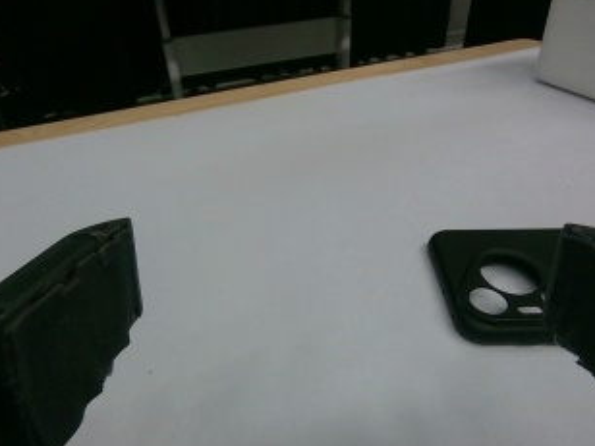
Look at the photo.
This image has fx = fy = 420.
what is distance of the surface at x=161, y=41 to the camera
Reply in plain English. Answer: Depth: 1590 mm.
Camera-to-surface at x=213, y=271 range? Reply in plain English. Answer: I'd say 242 mm.
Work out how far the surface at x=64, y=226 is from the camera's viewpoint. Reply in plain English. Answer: The surface at x=64, y=226 sits about 280 mm away.
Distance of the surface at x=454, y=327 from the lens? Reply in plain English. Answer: Close to 203 mm.
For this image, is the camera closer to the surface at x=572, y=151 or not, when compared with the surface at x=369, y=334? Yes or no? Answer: no
